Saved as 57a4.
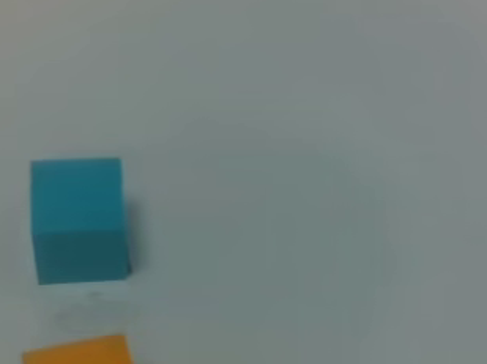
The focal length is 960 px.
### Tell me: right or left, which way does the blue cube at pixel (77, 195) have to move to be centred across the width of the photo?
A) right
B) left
A

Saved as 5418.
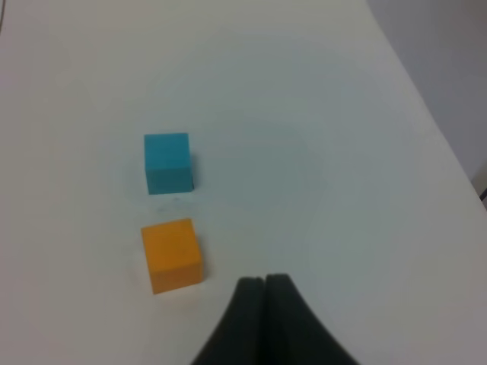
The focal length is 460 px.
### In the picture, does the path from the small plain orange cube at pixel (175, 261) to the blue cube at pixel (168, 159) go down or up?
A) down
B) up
B

